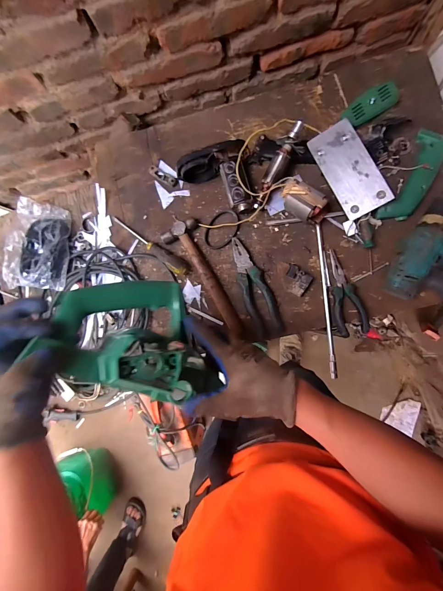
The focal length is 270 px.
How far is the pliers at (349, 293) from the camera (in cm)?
49.1
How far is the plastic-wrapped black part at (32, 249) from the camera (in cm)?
56.0
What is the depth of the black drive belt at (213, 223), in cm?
52.5
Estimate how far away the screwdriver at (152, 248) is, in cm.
53.9
